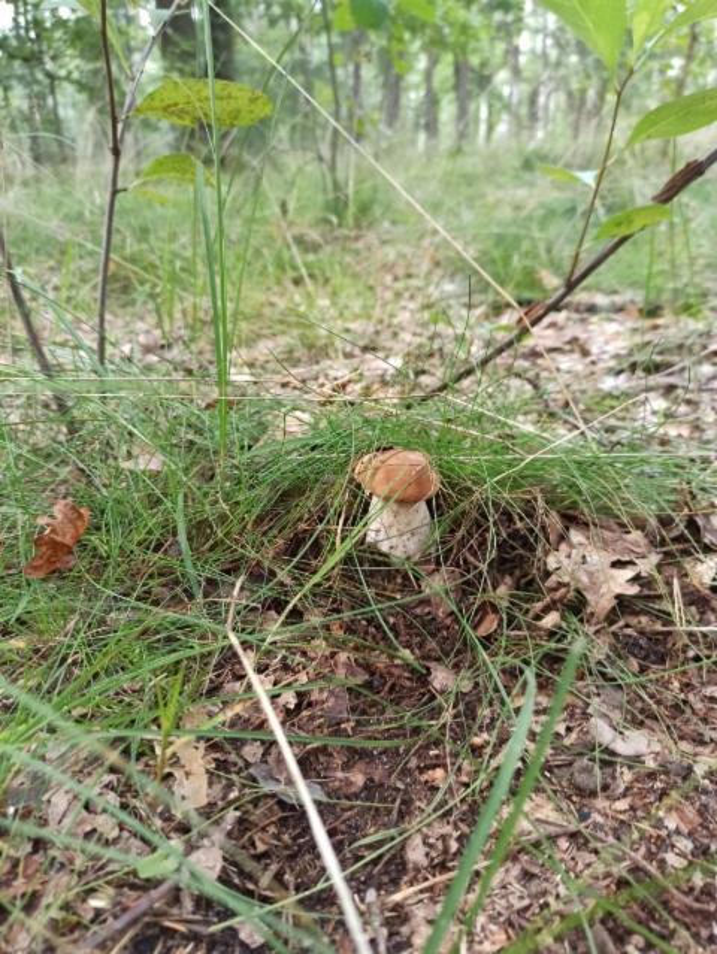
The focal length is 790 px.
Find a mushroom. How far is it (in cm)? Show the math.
Location: (398, 500)
Edge pixels: (393, 450), (404, 559)
Size in the image = √((404 − 393)² + (559 − 450)²) = 110 px
Physical size ≈ 7.5 cm
Distance = focal length × physical size / size in the image = 790 × 7.5 / 110 = 53.9 cm
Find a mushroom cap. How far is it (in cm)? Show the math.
Location: (398, 475)
Edge pixels: (354, 469), (439, 482)
Size in the image = √((439 − 354)² + (482 − 469)²) = 86 px
Physical size ≈ 5.8 cm
Distance = focal length × physical size / size in the image = 790 × 5.8 / 86 = 53.3 cm
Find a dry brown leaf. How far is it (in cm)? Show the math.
Location: (601, 566)
Edge pixels: (550, 569), (659, 557)
Size in the image = √((659 − 550)² + (569 − 557)²) = 110 px
Physical size ≈ 7.7 cm
Distance = focal length × physical size / size in the image = 790 × 7.7 / 110 = 55.3 cm
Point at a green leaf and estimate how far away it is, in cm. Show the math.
Location: (199, 103)
Edge pixels: (139, 103), (271, 105)
Size in the image = √((271 − 139)² + (105 − 103)²) = 132 px
Physical size ≈ 9.1 cm
Distance = focal length × physical size / size in the image = 790 × 9.1 / 132 = 54.5 cm
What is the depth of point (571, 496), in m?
0.596
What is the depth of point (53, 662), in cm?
49.0
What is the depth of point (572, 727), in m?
0.493
